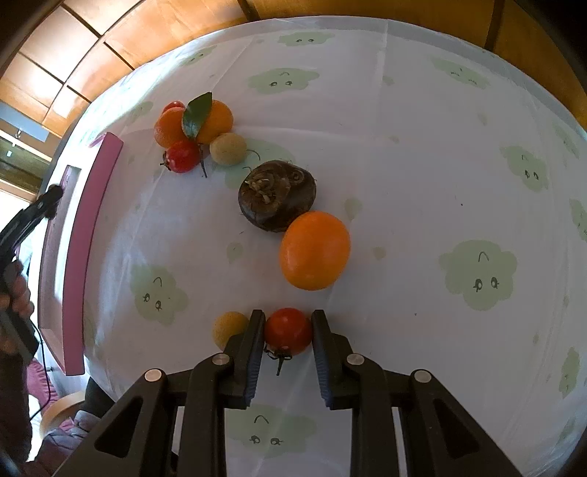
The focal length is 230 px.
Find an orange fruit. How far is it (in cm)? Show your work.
Pixel: (314, 250)
Edges: (302, 289), (327, 213)
Span in pixels = √((327 - 302)² + (289 - 213)²) = 80 px
Physical span ≈ 3.8 cm
Distance = focal length × physical span / span in pixels = 230 × 3.8 / 80 = 10.9 cm
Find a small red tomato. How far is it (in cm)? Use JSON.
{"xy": [288, 330], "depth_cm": 10.4}
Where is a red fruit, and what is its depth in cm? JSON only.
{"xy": [182, 155], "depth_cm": 14.6}
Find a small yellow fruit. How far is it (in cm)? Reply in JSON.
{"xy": [228, 327], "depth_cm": 11.6}
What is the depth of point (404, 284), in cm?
11.3
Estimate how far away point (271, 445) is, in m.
0.109
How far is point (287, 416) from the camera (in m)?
0.112
